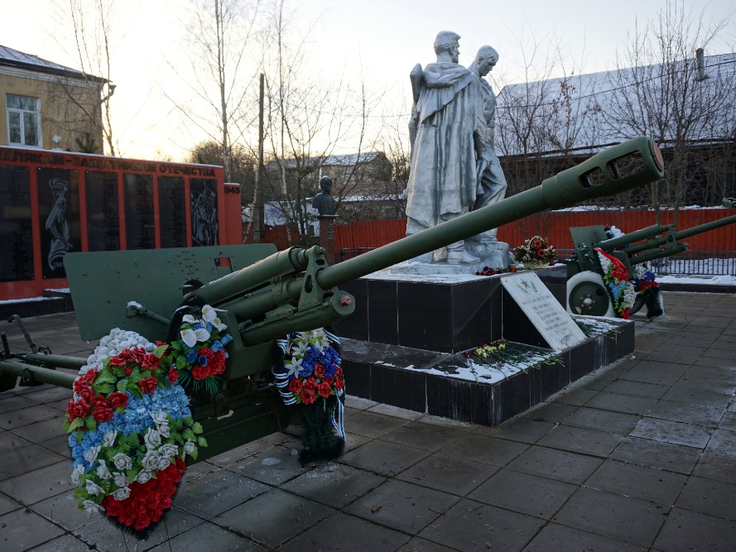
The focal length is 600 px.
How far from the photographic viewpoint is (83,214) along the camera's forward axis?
12931 mm

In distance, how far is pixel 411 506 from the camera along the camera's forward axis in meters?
3.47

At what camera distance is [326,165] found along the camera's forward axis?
2381 cm

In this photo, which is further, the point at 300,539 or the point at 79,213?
the point at 79,213

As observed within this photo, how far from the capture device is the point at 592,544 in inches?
117

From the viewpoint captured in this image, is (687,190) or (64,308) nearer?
(64,308)

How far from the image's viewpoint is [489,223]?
2672mm

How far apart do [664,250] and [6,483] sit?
9389 millimetres

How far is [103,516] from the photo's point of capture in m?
3.20

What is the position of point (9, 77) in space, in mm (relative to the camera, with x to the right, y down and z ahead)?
(-12407, -6883, 21117)

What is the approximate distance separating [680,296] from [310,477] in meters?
11.5

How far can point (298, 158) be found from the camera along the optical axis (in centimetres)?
1872

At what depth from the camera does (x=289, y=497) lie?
3.63 m

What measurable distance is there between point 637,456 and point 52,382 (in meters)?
4.37

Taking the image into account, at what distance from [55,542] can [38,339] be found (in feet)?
22.8

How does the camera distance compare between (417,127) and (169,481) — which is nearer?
(169,481)

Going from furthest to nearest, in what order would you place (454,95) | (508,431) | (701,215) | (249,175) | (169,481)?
(249,175) > (701,215) > (454,95) > (508,431) > (169,481)

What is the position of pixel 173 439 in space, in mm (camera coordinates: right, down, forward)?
(-1009, 847, 3148)

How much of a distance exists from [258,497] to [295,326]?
3.68 ft

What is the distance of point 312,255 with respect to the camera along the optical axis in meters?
3.28

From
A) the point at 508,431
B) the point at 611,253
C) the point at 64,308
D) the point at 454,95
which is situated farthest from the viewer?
the point at 64,308

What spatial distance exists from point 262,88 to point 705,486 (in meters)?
16.9

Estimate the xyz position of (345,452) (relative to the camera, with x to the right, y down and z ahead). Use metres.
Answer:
(-0.16, 1.27, 4.33)
